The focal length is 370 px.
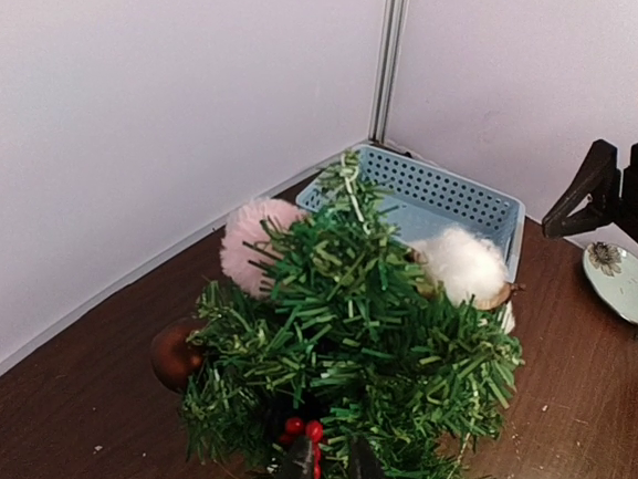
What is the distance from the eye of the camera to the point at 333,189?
0.511ft

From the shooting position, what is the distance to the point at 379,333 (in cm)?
15.1

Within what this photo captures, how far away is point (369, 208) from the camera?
157 millimetres

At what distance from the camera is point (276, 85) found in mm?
565

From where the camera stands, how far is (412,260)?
0.138 meters

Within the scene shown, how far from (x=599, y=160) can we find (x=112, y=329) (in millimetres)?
527

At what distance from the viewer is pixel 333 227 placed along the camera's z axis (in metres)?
0.140

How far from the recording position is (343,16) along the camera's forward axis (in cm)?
59.0

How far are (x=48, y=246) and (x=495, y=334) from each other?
479mm

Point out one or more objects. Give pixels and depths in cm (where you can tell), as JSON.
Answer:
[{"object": "light-blue basket", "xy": [451, 198], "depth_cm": 58.5}, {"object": "brown ball", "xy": [173, 357], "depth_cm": 20.0}, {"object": "red berry sprig", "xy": [302, 428]}]

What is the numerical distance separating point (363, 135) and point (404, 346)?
2.448 ft

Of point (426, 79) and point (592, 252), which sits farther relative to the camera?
point (426, 79)

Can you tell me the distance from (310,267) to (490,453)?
332 mm

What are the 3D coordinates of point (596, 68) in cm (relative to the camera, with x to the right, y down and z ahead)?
(46.8, -30.0, 46.8)

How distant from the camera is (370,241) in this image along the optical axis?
0.424 ft

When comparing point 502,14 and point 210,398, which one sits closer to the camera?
point 210,398

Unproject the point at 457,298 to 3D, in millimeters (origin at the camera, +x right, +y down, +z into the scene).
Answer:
(51, 21, 129)

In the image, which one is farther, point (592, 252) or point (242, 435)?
point (592, 252)
